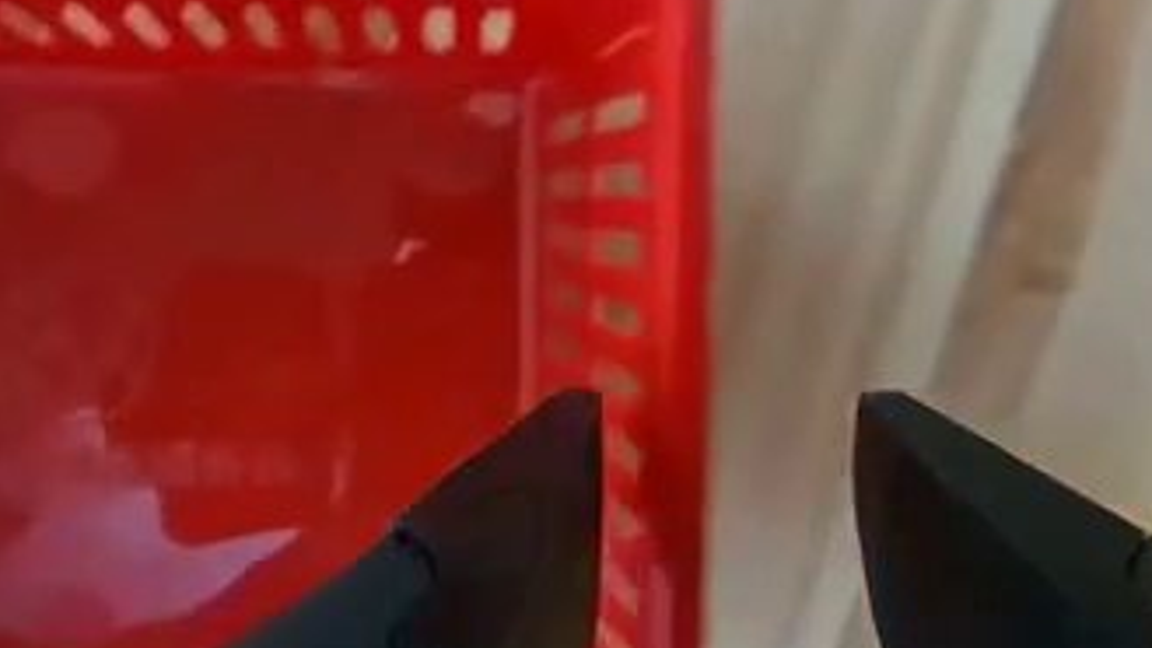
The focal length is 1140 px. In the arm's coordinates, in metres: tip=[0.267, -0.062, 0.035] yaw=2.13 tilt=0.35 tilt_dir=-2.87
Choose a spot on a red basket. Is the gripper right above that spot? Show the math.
Red basket: at (82, 274)
Spot straight below the gripper: (681, 378)
Offset right in the picture ≈ -0.080 m
Offset up in the picture ≈ 0.016 m
Picture right, in the arm's axes = (cos(yaw), sin(yaw)) = (cos(2.13), sin(2.13)) = (-0.531, 0.848)
Picture up, in the arm's axes = (-sin(yaw), cos(yaw)) = (-0.848, -0.531)
Move = offset right × picture right + offset up × picture up = -0.080 × (-0.531, 0.848) + 0.016 × (-0.848, -0.531) = (0.029, -0.076) m
Target = tip + move = (0.267, -0.062) + (0.029, -0.076) = (0.296, -0.138) m
Length of the move = √(0.029² + (-0.076)²) = 0.081 m
Lined up (within 0.02 m)? 0.081 ≥ 0.02, so no
